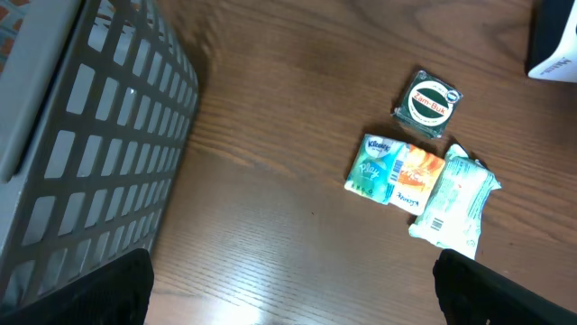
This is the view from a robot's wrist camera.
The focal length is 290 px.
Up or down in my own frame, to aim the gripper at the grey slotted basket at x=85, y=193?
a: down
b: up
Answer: a: down
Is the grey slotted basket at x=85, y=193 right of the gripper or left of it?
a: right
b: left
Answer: b: left
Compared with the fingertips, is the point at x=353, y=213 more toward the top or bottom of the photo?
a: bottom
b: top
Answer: b: top
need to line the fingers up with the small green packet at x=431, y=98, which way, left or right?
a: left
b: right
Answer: b: right
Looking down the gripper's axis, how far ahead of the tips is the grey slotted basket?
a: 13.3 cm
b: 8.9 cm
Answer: b: 8.9 cm
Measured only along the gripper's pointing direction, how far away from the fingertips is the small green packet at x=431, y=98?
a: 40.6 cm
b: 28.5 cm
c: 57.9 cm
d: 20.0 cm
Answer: b: 28.5 cm
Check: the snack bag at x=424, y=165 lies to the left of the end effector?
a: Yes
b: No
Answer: b: No
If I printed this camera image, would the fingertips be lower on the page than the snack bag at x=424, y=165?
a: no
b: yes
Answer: b: yes
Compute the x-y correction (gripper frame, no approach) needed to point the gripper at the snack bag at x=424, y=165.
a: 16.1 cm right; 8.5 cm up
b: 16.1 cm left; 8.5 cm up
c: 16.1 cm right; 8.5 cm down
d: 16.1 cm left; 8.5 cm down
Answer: c: 16.1 cm right; 8.5 cm down
